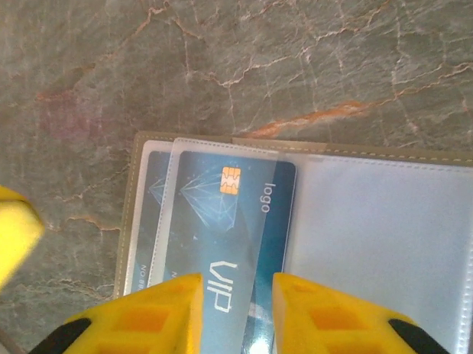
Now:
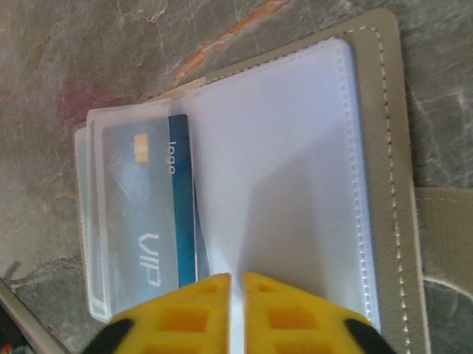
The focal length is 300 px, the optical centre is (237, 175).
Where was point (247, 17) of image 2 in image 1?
[323, 111]
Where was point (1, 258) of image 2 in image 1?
out of view
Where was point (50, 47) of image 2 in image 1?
[92, 74]
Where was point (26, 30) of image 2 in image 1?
[64, 49]
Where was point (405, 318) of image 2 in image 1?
out of view
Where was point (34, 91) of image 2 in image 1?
[62, 109]
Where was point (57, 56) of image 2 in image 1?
[101, 84]
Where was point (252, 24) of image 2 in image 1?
[328, 118]
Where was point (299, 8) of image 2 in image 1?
[372, 118]
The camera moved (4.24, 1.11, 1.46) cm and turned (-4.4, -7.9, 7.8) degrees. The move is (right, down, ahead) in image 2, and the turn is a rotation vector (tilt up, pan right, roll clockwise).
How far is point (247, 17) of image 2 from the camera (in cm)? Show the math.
Match in image 1: (323, 111)
Lens distortion: small
Corrected for the turn = (323, 111) rotated by (4.4, 7.9, -7.8) degrees = (360, 68)
Parallax in x = 360 - 247 = 113 px
Pixels from centre = 360 - 237 = 123 px
Depth = (focal length × move right - pixels from centre × move ahead) / parallax = (300 × 4.24 - 123 × 1.46) / 113 = (1272 - 179.58) / 113 = 1092.42 / 113 = 9.7 cm
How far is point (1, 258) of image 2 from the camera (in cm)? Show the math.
Match in image 1: out of view, so can't triangulate
Depth ≈ 29.3 cm
